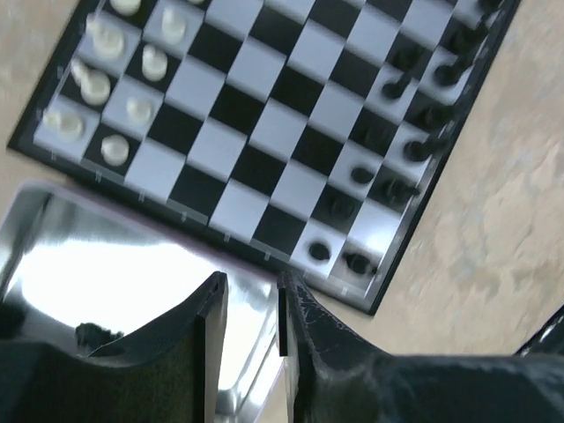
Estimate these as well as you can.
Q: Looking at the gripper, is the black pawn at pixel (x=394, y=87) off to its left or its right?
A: For the black pawn at pixel (x=394, y=87), it's right.
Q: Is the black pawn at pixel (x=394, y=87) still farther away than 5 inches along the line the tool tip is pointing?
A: Yes
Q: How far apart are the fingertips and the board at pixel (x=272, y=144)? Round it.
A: 14 centimeters away.
